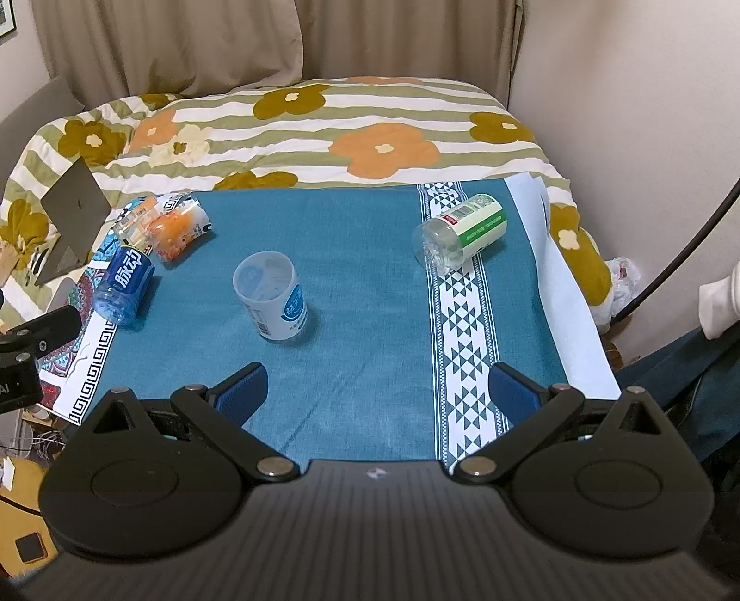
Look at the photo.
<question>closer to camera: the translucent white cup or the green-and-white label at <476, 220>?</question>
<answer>translucent white cup</answer>
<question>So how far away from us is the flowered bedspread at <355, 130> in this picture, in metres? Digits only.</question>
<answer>0.916</answer>
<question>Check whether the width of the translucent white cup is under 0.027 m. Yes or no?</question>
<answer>no</answer>
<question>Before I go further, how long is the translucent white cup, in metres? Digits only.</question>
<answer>0.089</answer>
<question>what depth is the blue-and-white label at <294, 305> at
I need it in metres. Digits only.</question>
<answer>0.309</answer>
